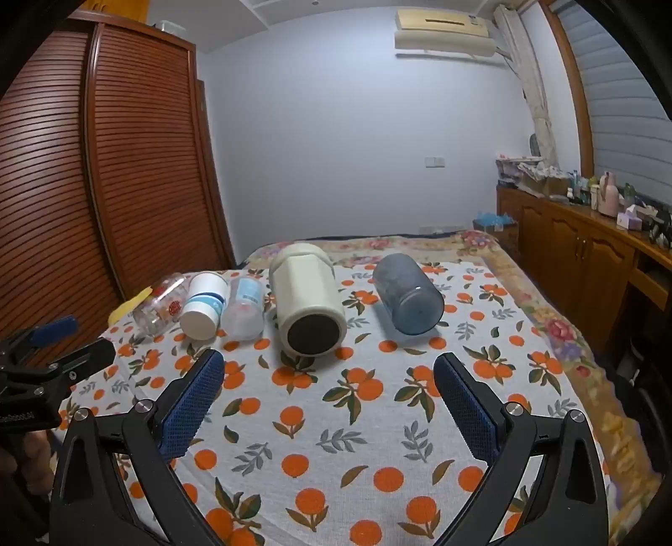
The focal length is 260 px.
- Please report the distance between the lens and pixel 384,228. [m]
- 2.246 m
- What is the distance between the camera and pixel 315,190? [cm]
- 219.6 cm
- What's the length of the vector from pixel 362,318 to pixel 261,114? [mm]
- 2316 mm
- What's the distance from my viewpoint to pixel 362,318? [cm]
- 32.9 cm
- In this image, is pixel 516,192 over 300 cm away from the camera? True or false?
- false
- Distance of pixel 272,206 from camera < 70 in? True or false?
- false
